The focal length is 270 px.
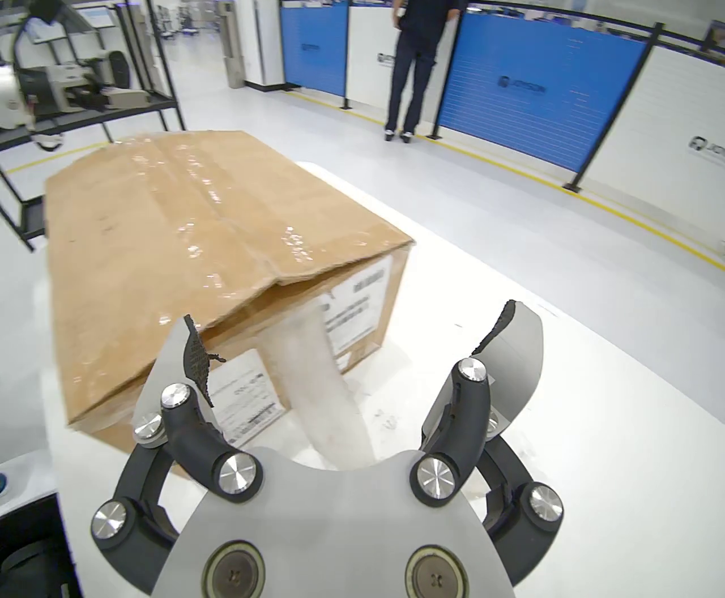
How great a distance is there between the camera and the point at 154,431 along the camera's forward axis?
0.255 ft

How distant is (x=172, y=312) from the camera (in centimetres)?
15.4

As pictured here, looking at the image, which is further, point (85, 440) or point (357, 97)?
point (357, 97)

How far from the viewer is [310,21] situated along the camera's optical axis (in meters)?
3.138

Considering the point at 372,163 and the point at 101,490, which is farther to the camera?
the point at 372,163

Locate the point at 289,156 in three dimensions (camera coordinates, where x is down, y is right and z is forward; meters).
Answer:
(-1.176, -0.440, 2.282)

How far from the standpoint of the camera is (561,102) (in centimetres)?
184.1

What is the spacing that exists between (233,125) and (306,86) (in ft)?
5.594

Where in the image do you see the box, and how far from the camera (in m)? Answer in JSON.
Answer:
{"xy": [187, 237], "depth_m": 0.194}

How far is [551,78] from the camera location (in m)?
1.815

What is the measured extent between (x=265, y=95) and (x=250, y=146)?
4.299 meters

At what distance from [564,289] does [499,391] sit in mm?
1635

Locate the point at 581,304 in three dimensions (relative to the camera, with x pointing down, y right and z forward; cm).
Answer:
(4.2, 118.1, 123.9)

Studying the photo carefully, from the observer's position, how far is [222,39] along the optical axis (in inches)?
142.11

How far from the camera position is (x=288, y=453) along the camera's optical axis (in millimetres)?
254

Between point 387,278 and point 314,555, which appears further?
point 387,278

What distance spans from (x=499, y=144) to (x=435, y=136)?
0.620m

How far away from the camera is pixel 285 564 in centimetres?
4.8
